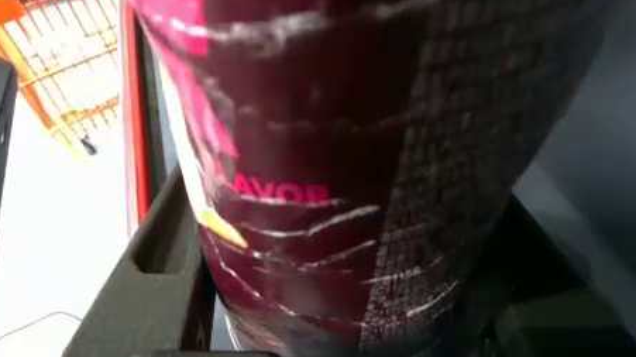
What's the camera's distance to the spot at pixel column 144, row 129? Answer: 18.4 cm.
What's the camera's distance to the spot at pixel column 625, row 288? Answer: 15.4 cm.
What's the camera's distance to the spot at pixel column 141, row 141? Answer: 18.0 cm.
